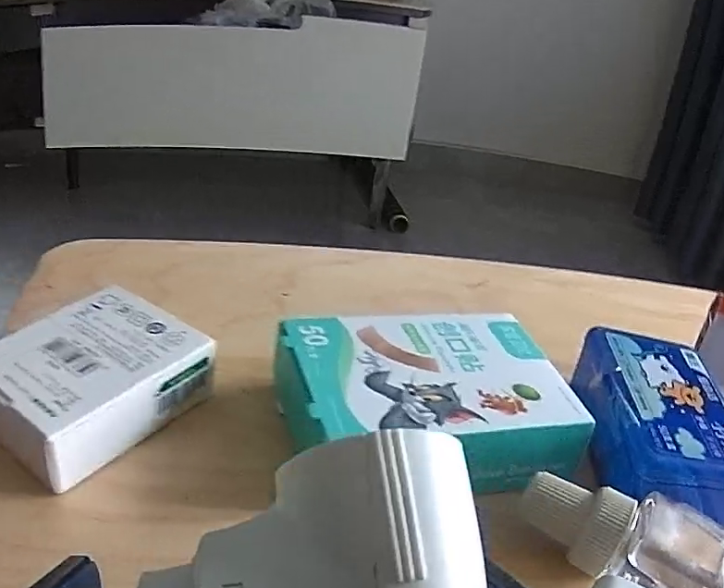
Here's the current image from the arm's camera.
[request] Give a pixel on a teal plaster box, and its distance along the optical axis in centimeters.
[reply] (432, 392), 23.6 cm
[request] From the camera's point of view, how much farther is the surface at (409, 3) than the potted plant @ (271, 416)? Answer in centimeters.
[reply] I don't see any potted plant in this image.
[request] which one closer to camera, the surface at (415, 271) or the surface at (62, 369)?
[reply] The surface at (62, 369).
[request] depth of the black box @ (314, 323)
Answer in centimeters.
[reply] I can't answer that: there isn't a black box in the photo.
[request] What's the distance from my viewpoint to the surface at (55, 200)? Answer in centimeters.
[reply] Approximately 124.5 cm.
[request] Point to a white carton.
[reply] (90, 392)
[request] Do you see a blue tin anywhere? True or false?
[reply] True.
